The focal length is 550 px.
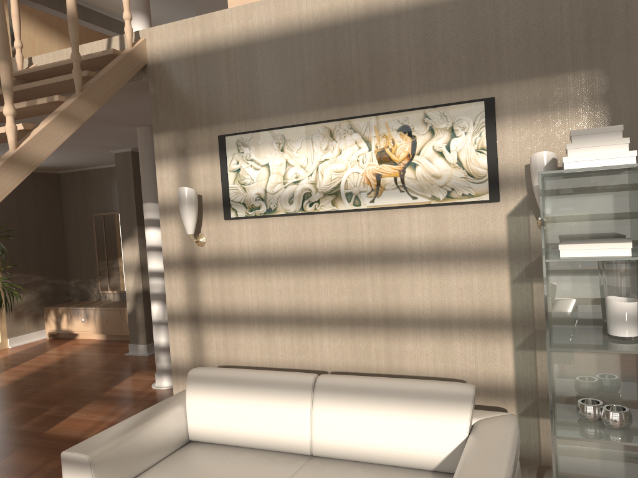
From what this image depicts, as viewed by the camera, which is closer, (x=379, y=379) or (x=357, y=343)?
(x=379, y=379)

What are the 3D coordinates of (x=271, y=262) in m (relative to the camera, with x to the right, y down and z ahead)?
(-0.27, 0.14, 3.13)

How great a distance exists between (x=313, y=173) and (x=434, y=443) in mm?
1471

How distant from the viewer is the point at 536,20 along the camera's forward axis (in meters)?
2.50

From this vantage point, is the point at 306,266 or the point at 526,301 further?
the point at 306,266

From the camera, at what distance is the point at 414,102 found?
2746 mm

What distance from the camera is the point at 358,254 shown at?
292 centimetres

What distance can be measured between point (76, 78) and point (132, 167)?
3554mm

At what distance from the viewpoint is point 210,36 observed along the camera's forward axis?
319cm

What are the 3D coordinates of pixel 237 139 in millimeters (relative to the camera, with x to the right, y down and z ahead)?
(-467, -570, 3147)

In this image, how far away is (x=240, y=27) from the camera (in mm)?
3105

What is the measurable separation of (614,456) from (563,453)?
0.62 feet

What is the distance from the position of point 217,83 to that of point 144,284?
151 inches

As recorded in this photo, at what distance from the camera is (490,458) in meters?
2.00

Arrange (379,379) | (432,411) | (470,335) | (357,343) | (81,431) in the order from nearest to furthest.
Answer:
(432,411)
(379,379)
(470,335)
(357,343)
(81,431)

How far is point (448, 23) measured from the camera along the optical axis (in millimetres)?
2655

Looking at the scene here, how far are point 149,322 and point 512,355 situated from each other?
15.9ft

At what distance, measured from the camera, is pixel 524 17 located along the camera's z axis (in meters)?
2.52

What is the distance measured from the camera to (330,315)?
3.00 meters

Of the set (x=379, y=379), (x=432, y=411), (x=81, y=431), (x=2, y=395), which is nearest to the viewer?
(x=432, y=411)

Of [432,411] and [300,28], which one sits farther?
[300,28]

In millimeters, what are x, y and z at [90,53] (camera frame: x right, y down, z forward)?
(-1356, -1101, 3281)

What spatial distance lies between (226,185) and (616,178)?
1984 mm
